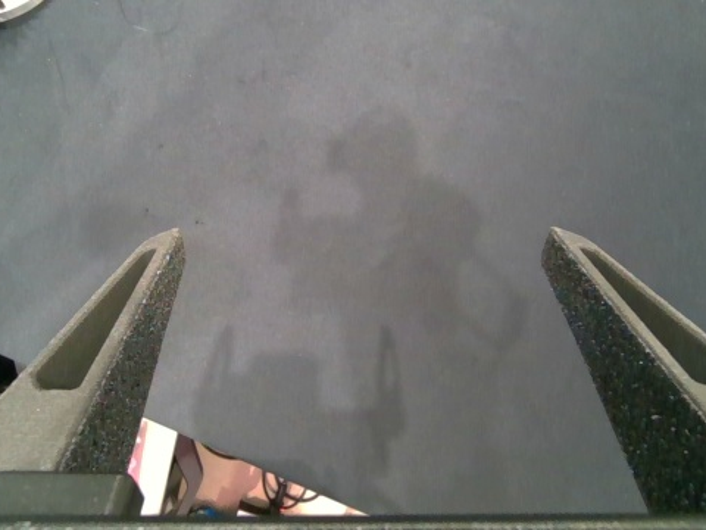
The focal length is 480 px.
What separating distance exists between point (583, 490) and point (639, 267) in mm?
157

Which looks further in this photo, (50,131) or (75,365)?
(50,131)

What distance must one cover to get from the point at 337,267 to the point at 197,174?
111mm

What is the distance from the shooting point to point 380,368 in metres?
0.312

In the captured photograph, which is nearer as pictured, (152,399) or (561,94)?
(152,399)

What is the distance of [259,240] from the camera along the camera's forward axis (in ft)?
1.016

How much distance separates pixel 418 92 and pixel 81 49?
0.231 metres

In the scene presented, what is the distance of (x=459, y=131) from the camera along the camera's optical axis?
341mm

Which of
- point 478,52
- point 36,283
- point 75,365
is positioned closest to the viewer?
point 75,365

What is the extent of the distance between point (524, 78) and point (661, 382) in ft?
1.048

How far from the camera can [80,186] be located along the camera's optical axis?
11.64 inches

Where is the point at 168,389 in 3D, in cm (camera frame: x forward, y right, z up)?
(28.9, -11.5, -7.7)

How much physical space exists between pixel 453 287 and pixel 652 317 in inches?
8.95

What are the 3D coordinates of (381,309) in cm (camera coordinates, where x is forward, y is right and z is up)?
(31.7, 1.8, -3.0)

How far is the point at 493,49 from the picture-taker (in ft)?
1.161

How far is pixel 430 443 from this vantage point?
0.310 m

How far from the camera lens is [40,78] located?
300 mm

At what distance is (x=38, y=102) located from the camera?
298 mm

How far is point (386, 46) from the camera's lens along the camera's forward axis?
0.341m

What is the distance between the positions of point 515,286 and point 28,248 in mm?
319

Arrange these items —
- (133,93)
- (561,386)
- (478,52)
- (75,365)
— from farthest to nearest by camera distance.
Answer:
1. (478,52)
2. (561,386)
3. (133,93)
4. (75,365)

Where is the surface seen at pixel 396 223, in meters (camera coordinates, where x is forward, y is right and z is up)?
(0.326, 0.029, 0.028)
